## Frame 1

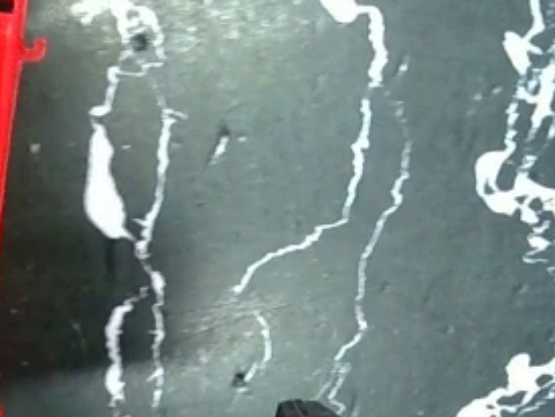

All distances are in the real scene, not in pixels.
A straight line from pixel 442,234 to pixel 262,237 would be 1.9 inches long.
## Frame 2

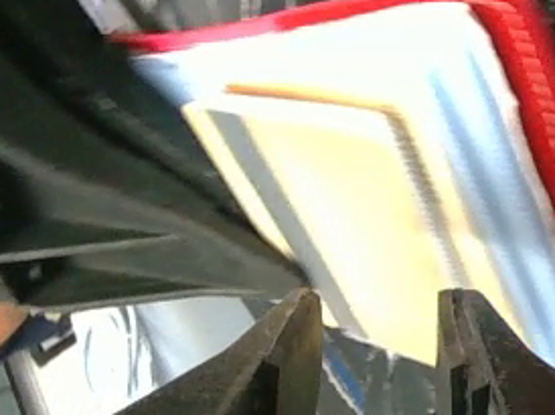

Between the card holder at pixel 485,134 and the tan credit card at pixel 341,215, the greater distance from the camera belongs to the tan credit card.
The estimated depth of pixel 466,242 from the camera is 6.3 inches.
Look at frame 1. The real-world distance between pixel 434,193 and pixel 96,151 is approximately 3.4 inches.
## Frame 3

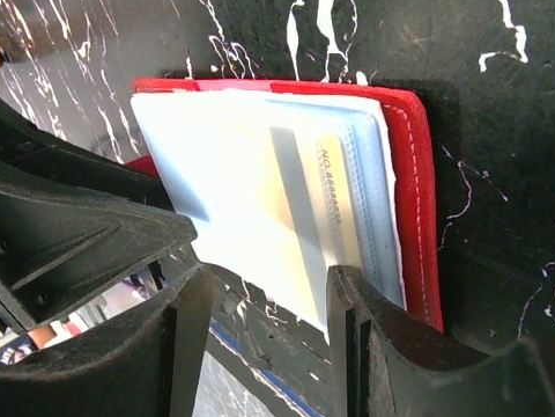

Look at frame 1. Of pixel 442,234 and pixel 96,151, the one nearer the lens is pixel 96,151.
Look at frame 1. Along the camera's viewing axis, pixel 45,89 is 7.0 inches out.
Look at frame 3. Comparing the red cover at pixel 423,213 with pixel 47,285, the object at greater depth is pixel 47,285.
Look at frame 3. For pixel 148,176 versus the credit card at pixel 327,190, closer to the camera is the credit card at pixel 327,190.
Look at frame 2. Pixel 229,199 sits 8.1 inches from the camera.
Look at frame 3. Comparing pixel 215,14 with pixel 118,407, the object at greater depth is pixel 215,14.
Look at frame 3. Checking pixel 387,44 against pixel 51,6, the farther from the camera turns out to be pixel 51,6.
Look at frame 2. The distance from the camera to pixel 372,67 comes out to 5.9 inches.
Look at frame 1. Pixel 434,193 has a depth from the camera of 8.3 inches.
